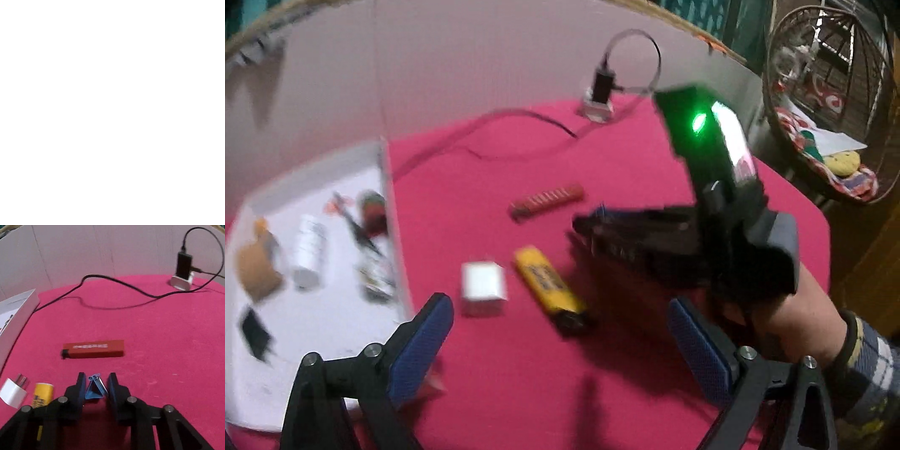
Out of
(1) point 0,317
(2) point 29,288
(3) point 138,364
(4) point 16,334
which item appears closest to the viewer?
(3) point 138,364

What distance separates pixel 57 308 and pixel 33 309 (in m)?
0.068

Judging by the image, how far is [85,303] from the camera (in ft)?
0.798

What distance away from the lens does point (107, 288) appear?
0.282 m

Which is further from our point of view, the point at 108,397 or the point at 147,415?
the point at 108,397

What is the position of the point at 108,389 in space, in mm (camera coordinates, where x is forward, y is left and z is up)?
(121, 3, -54)

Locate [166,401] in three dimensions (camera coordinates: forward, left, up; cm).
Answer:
(10.5, -5.7, -6.4)

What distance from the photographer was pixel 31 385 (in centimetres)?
12.5

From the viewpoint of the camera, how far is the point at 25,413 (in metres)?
0.052

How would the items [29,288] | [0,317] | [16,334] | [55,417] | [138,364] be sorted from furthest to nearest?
[29,288] > [0,317] > [16,334] > [138,364] > [55,417]

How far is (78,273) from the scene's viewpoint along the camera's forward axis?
12.43 inches

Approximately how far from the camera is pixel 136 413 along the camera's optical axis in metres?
0.064

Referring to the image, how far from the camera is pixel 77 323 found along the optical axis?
0.200 m

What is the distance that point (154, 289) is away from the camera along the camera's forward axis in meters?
0.268

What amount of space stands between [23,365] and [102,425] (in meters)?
0.143

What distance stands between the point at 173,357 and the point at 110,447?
122mm

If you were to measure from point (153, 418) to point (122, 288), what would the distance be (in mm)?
268

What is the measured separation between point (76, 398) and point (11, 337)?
0.597ft

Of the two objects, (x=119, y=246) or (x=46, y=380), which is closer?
(x=46, y=380)

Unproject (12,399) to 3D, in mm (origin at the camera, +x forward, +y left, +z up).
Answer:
(90, 109, -68)

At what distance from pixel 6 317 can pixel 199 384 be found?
17.09 inches

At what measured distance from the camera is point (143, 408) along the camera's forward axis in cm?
6.8
